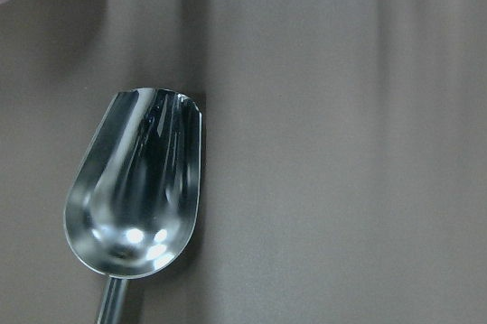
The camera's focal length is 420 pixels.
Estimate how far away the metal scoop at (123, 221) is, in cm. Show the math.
Real size ≈ 9.6 cm
Opposite edges: (67, 197), (184, 248)
Apparent size = √((184 − 67)² + (248 − 197)²) = 128 px
Depth = focal length × real size / apparent size = 420 × 9.6 / 128 = 31.5 cm
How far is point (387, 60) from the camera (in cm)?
35.6
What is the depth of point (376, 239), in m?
0.36
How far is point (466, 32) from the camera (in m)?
0.36
